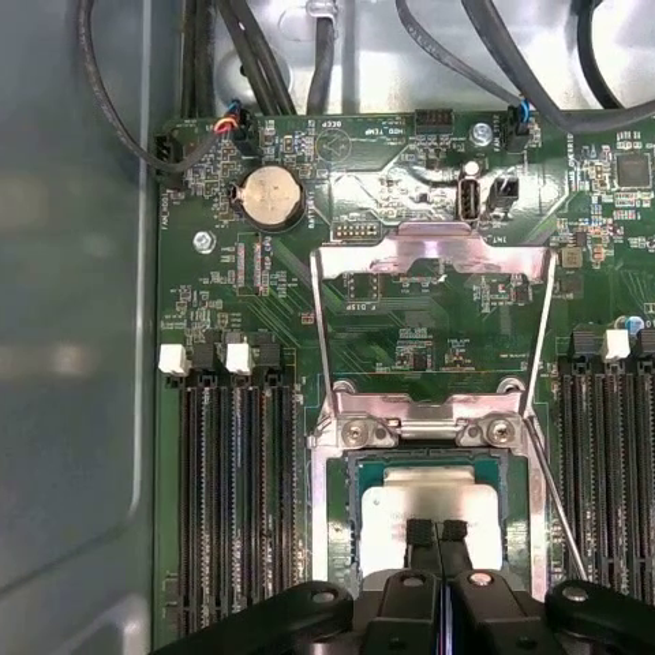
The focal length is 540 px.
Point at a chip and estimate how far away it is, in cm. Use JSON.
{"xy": [635, 164], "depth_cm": 18.4}
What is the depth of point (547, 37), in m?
0.201
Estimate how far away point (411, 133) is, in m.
0.186
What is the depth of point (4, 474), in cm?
11.7
